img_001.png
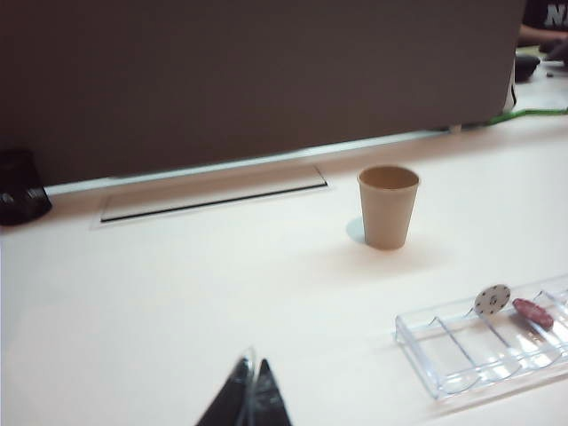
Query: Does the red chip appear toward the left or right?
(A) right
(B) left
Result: A
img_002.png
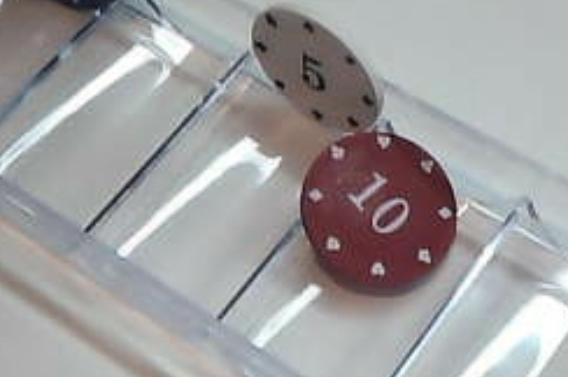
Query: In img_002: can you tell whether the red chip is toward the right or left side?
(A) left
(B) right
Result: B
